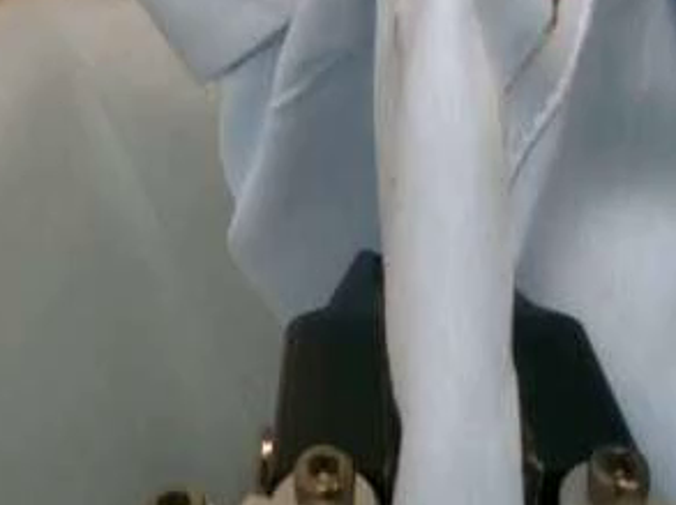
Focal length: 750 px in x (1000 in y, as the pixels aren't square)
what is the distance from camera to the spot at pixel <121, 201> minus the distance to the spot at pixel <12, 139>
Answer in millimeters. Roughly is fine. 84 mm
what is the distance from camera to the spot at pixel <8, 420> minus the distance to the spot at pixel <321, 390>
Answer in millimeters. Roughly is fine. 360 mm
what is the distance from camera to the spot at pixel <231, 307> minus the distance to the spot at pixel <358, 340>
Answer in millimeters. Roughly is fine. 522 mm
What's the range from the camera to the spot at pixel <91, 379>? Answer in millimeters. Roughly is fine. 545 mm
Distance between the spot at pixel <321, 390> and the spot at pixel <231, 307> please
Answer in millimeters. Roughly is fine. 537 mm
What's the spatial distance between the spot at pixel <8, 420> and the spot at pixel <121, 201>? Answer in millimeters. Roughly is fine. 170 mm
Now find how far the spot at pixel <12, 139> is from the spot at pixel <91, 379>. Answer in millimeters. Roughly is fine. 137 mm
